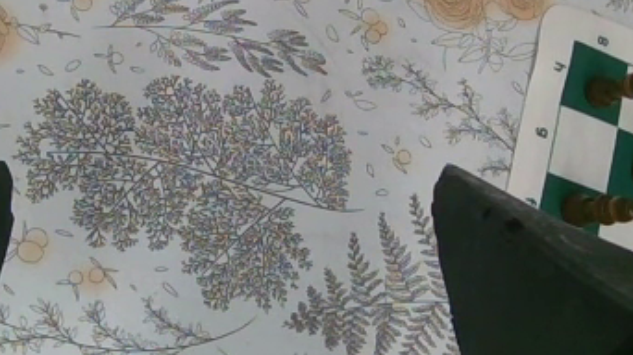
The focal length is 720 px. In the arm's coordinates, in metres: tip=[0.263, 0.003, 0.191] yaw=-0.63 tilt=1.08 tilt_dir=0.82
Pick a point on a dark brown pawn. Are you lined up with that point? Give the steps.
Dark brown pawn: at (604, 89)
Where the gripper would land if lowered vertically: (127, 207)
Gap right in the picture ≈ 0.249 m
Gap up in the picture ≈ 0.068 m
Picture right, in the arm's axes = (cos(yaw), sin(yaw)) = (cos(-0.63), sin(-0.63)) = (0.808, -0.589)
Picture up, in the arm's axes = (-sin(yaw), cos(yaw)) = (0.589, 0.808)
Move = gap right · picture right + gap up · picture up = 0.249 · (0.808, -0.589) + 0.068 · (0.589, 0.808) = (0.241, -0.092) m
New position = tip + move = (0.263, 0.003) + (0.241, -0.092) = (0.504, -0.089) m
Length of the move = √(0.241² + (-0.092)²) = 0.258 m
Lined up (within 0.02 m)? 0.258 ≥ 0.02, so no
